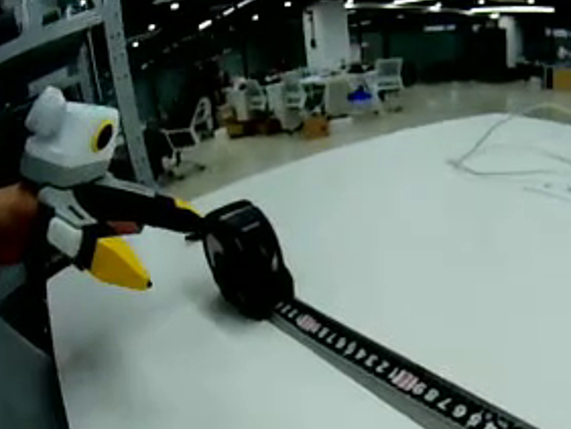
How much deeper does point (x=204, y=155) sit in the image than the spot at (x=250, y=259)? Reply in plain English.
The depth gap between the spot at (x=250, y=259) and the farther point (x=204, y=155) is 3.84 meters.
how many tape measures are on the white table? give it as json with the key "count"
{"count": 1}
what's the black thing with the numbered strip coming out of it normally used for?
measuring lengths
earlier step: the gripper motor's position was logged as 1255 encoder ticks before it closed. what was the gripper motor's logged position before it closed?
1255 encoder ticks
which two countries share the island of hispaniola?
haiti and the dominican republic share the island of hispaniola.
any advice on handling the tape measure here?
hold it by its body and let the strip go back in slowly so it doesn't snap back.
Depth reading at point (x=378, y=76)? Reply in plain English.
The depth of point (x=378, y=76) is 4.39 meters.
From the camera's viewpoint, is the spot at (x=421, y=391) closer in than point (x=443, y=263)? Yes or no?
yes
